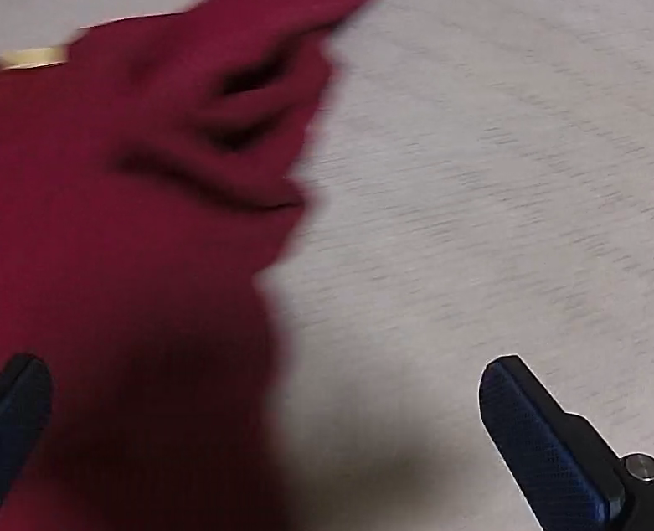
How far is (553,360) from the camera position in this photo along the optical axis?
0.201 m

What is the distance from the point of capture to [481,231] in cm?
23.3

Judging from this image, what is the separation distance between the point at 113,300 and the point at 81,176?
0.291 feet

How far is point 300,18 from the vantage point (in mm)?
285

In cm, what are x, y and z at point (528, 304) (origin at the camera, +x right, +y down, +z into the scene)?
(8.8, 1.8, 21.4)

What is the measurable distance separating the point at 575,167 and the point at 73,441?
0.889 ft

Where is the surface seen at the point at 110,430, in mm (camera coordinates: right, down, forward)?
(-89, 72, 198)

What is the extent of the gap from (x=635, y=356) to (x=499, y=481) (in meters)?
0.080

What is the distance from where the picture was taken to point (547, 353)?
20.3 centimetres

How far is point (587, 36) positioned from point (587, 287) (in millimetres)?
173

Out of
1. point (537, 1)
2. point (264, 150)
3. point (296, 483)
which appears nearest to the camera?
point (296, 483)

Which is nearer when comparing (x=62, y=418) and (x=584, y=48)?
(x=62, y=418)

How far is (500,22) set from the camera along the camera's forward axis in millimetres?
292

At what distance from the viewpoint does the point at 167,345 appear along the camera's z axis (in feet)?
0.706

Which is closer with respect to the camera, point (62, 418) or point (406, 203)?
point (62, 418)

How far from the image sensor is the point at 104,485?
0.617 ft

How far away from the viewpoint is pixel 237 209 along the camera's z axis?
0.793ft

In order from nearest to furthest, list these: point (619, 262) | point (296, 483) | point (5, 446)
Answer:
point (5, 446) < point (296, 483) < point (619, 262)

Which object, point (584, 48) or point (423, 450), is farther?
point (584, 48)

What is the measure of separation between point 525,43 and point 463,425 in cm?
22.6

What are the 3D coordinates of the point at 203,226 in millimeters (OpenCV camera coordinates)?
(-59, -18, 241)

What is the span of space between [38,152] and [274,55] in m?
0.160

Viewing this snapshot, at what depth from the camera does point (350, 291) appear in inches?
8.98
